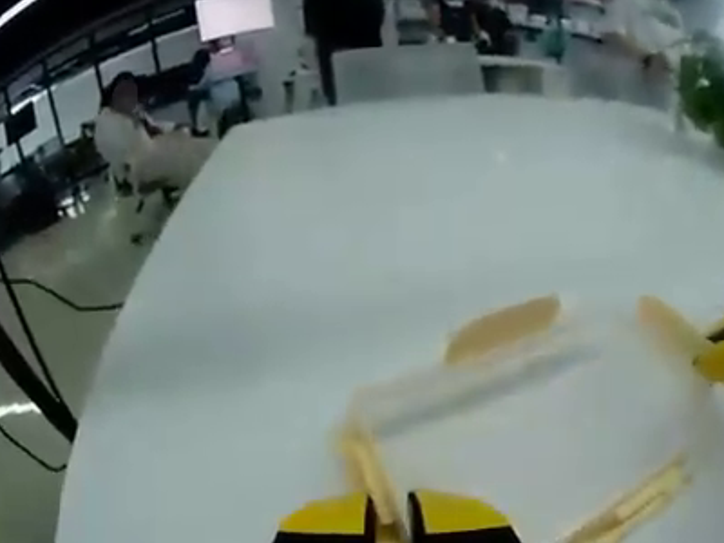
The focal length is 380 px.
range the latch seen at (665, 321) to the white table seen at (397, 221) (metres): 0.283
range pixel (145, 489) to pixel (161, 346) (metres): 0.135
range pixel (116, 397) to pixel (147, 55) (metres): 4.671
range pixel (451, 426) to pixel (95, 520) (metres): 0.236
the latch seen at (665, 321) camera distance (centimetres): 22.4
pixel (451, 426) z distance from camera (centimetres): 19.6
